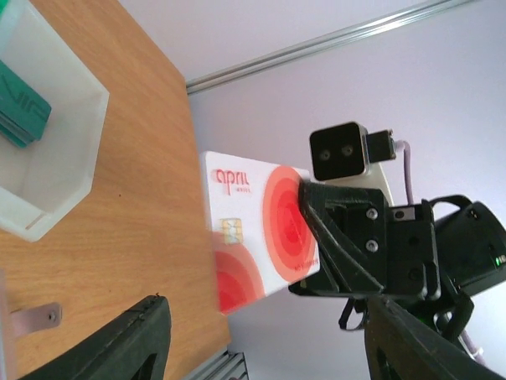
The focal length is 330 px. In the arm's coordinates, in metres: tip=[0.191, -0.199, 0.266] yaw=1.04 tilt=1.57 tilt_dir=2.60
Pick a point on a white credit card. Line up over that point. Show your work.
White credit card: at (260, 231)
Where the gripper would land: left of the picture
Gap right in the picture ≈ -0.006 m (as if seen from straight overhead; perspective puts the point's pixel right of the landing spot)
Gap up in the picture ≈ 0.040 m
Picture right, in the arm's axes = (cos(yaw), sin(yaw)) = (cos(1.04), sin(1.04)) = (0.506, 0.862)
Picture up, in the arm's axes = (-sin(yaw), cos(yaw)) = (-0.862, 0.506)
Move = gap right × picture right + gap up × picture up = -0.006 × (0.506, 0.862) + 0.040 × (-0.862, 0.506) = (-0.038, 0.015) m
Target = tip + move = (0.191, -0.199) + (-0.038, 0.015) = (0.153, -0.184) m
Length of the move = √((-0.038)² + 0.015²) = 0.041 m
Lined up already (within 0.02 m)? 0.041 ≥ 0.02, so no
